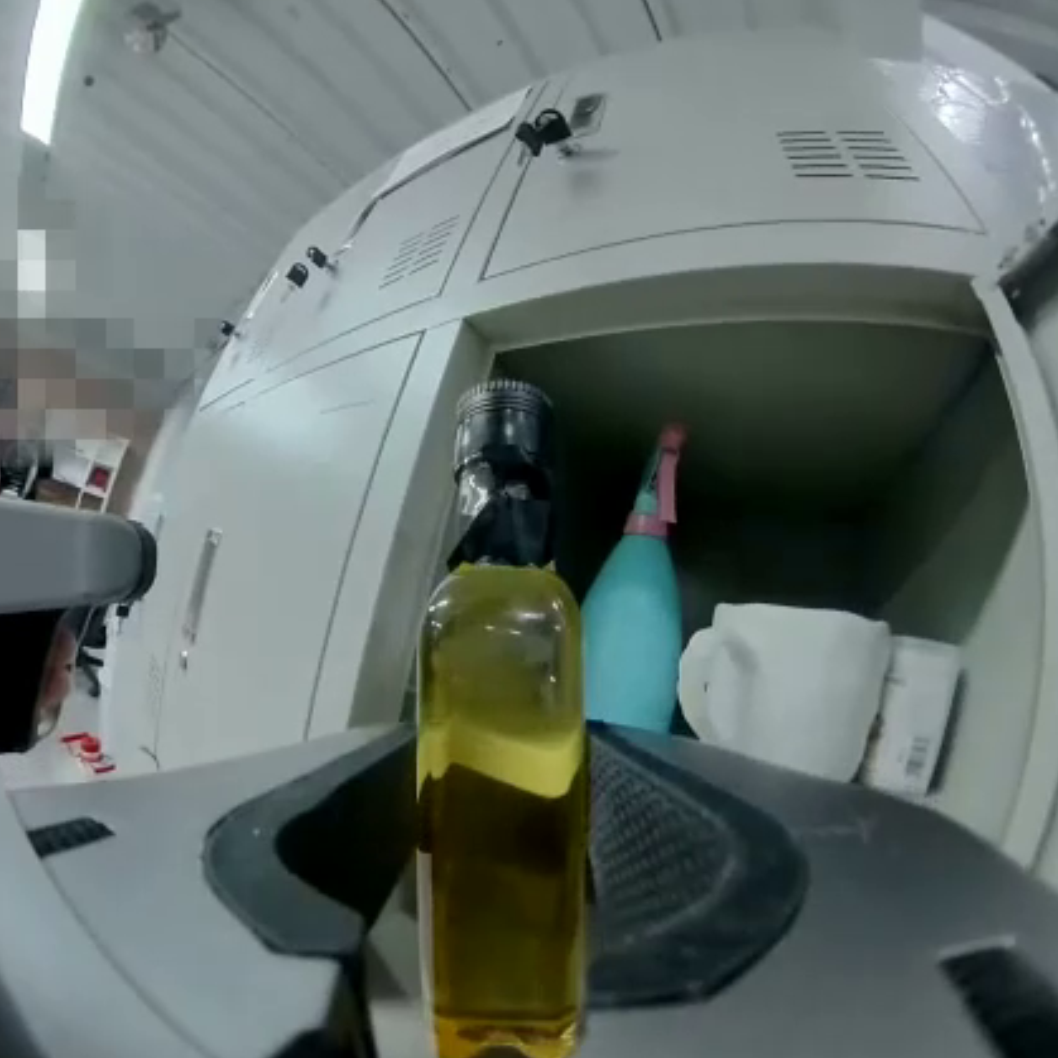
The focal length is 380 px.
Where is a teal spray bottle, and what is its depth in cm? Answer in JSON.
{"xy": [632, 624], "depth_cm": 22.9}
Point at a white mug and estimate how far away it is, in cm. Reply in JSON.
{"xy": [794, 677], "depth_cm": 14.5}
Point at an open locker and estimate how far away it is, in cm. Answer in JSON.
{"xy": [766, 344], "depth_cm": 15.3}
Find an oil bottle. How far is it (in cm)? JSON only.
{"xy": [503, 753], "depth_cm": 8.8}
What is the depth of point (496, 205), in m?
0.23
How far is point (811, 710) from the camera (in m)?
0.14
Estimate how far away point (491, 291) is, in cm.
19.4
